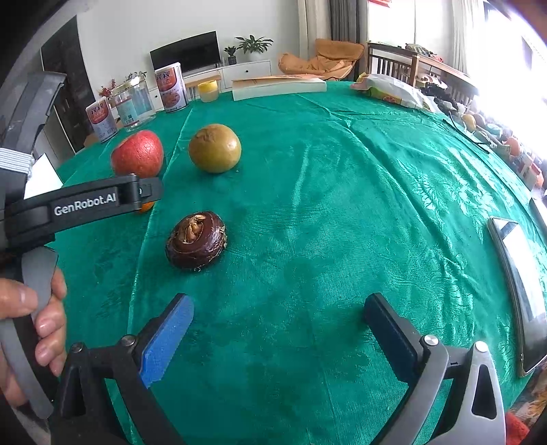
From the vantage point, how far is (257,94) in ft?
1.23

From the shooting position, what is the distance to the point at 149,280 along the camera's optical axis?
5.19 inches

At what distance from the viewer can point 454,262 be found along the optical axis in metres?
0.12

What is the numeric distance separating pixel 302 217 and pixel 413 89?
1.546ft

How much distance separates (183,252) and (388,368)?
0.460ft

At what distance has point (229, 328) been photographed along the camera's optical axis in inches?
4.36

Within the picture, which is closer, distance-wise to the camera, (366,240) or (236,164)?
(366,240)

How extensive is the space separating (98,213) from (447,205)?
0.27 meters

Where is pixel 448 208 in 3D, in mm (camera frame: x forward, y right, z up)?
(153, 167, 26)

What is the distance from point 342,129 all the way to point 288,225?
0.617 feet

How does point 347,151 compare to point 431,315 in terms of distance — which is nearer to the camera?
point 431,315

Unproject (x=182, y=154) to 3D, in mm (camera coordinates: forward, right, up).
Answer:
(240, -123, 104)

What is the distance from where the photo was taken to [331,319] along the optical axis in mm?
110

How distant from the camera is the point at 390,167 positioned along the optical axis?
0.19 metres

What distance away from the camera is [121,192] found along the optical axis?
97mm

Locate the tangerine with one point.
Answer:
(147, 206)

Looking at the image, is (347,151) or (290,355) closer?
(290,355)

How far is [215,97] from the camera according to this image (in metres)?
0.40
